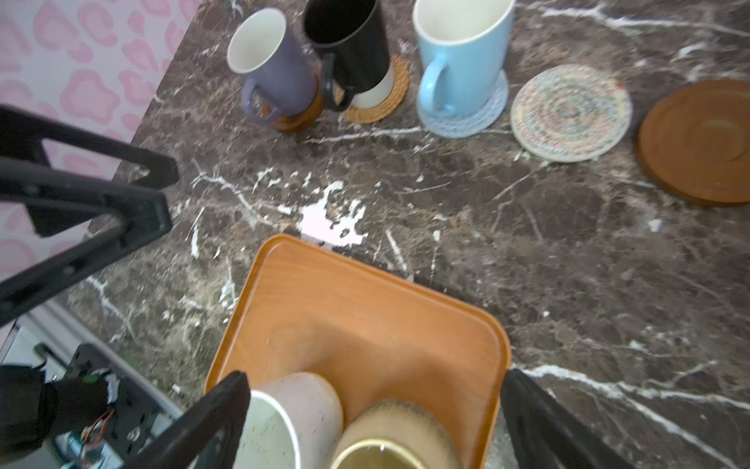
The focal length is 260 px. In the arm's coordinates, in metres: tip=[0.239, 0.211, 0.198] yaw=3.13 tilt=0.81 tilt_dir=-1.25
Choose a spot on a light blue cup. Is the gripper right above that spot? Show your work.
Light blue cup: pixel (465, 59)
Where the gripper would land: (431, 341)
Error right in the image: about 0.054 m
Error up in the image: about 0.220 m
Image right, in the arm's axes = (cos(yaw), sin(yaw)) = (cos(3.13), sin(3.13)) = (-1.000, 0.012)
Image up, in the arm's axes = (-sin(yaw), cos(yaw)) = (-0.012, -1.000)
Move = error right * image right + error up * image up = 0.054 * (-1.000, 0.012) + 0.220 * (-0.012, -1.000) = (-0.057, -0.219) m
Target = tip + move = (0.239, 0.211) + (-0.057, -0.219) = (0.182, -0.008) m
Length of the move = sqrt((-0.057)^2 + (-0.219)^2) = 0.226 m
Lined up (within 0.02 m)? 0.226 >= 0.02, so no
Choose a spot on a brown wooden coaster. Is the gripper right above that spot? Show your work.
Brown wooden coaster: pixel (360, 116)
Where the gripper would land: (431, 341)
Error right in the image: about -0.075 m
Error up in the image: about 0.268 m
Image right, in the arm's axes = (cos(yaw), sin(yaw)) = (cos(3.13), sin(3.13)) = (-1.000, 0.012)
Image up, in the arm's axes = (-sin(yaw), cos(yaw)) = (-0.012, -1.000)
Move = error right * image right + error up * image up = -0.075 * (-1.000, 0.012) + 0.268 * (-0.012, -1.000) = (0.072, -0.269) m
Target = tip + move = (0.239, 0.211) + (0.072, -0.269) = (0.311, -0.058) m
Length of the move = sqrt(0.072^2 + (-0.269)^2) = 0.278 m
Lined up (within 0.02 m)? 0.278 >= 0.02, so no
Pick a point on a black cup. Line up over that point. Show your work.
Black cup: pixel (363, 47)
Where the gripper would land: (431, 341)
Error right in the image: about -0.040 m
Error up in the image: about 0.273 m
Image right, in the arm's axes = (cos(yaw), sin(yaw)) = (cos(3.13), sin(3.13)) = (-1.000, 0.012)
Image up, in the arm's axes = (-sin(yaw), cos(yaw)) = (-0.012, -1.000)
Move = error right * image right + error up * image up = -0.040 * (-1.000, 0.012) + 0.273 * (-0.012, -1.000) = (0.037, -0.273) m
Target = tip + move = (0.239, 0.211) + (0.037, -0.273) = (0.276, -0.062) m
Length of the move = sqrt(0.037^2 + (-0.273)^2) = 0.275 m
Lined up to begin with (within 0.02 m)? 0.275 >= 0.02, so no
